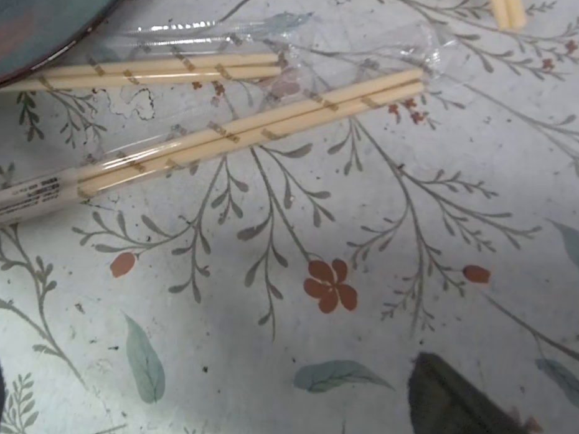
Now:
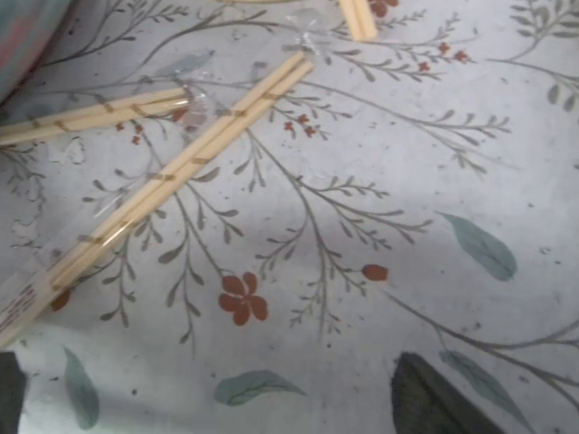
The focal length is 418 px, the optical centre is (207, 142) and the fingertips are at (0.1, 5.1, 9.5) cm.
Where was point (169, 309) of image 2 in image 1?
[248, 289]
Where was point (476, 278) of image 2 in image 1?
out of view
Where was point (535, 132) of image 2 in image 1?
out of view
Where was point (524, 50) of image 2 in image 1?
out of view
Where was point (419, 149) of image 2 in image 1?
[534, 151]
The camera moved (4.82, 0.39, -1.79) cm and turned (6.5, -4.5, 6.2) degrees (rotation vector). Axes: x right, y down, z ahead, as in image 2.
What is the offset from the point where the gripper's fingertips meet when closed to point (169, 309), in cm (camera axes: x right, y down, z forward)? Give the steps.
Same point in image 1: (248, 289)
Lens distortion: small
Without the rotation = (248, 289) rotated by (-6.5, 4.5, -6.2) degrees = (304, 339)
Parallax in x = 304 − 169 = 135 px
Pixels from centre = 304 − 207 = 97 px
Depth = (focal length × move right − pixels from centre × move ahead) / parallax = (418 × 4.82 − 97 × (-1.79)) / 135 = (2014.76 − (-173.63)) / 135 = 2188.39 / 135 = 16.2 cm
Right of the camera ≈ -1.5 cm
Down from the camera ≈ 6.0 cm
From the fingertips = (right, down, depth) − fingertips = (-1.5, 6.0, 16.2) − (0.1, 5.1, 9.5) = (-1.6, 0.9, 6.7) cm
Between the fingers? no
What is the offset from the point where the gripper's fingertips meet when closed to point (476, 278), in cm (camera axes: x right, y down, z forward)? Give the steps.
Same point in image 1: out of view, so can't triangulate
Estimated depth ≈ 13.9 cm
Right of the camera ≈ 8.9 cm
Down from the camera ≈ 4.2 cm
From the fingertips = (right, down, depth) − fingertips = (8.9, 4.2, 13.9) − (0.1, 5.1, 9.5) = (8.8, -0.9, 4.4) cm
Between the fingers? no
